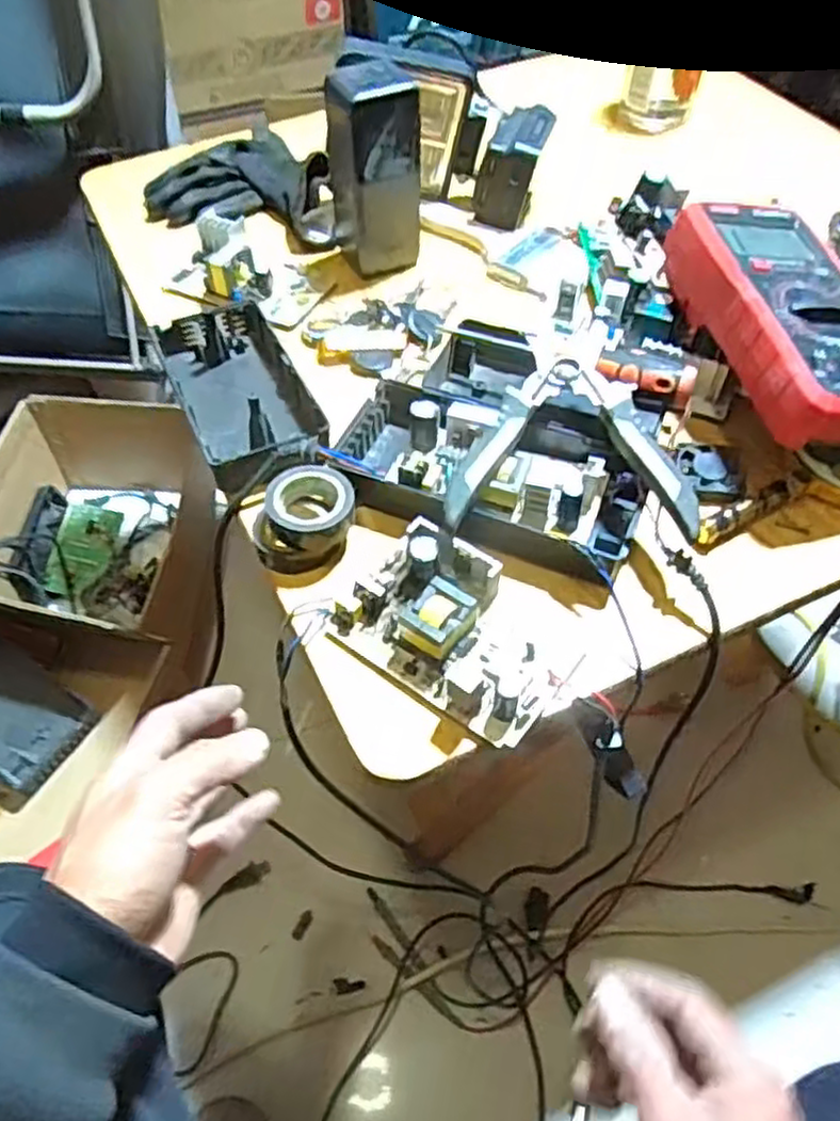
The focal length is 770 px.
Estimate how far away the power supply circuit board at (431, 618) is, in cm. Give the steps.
Opposite edges: (358, 572), (550, 707)
Real size ≈ 12.2 cm
Size in pixels = sqrt((550 - 358)^2 + (707 - 572)^2) = 235 px
Distance = focal length * real size / size in pixels = 770 * 12.2 / 235 = 40.0 cm
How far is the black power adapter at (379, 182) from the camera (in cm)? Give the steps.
Opposite edges: (371, 59), (379, 276)
Real size ≈ 15.9 cm
Size in pixels = sqrt((379 - 371)^2 + (276 - 59)^2) = 217 px
Distance = focal length * real size / size in pixels = 770 * 15.9 / 217 = 56.4 cm
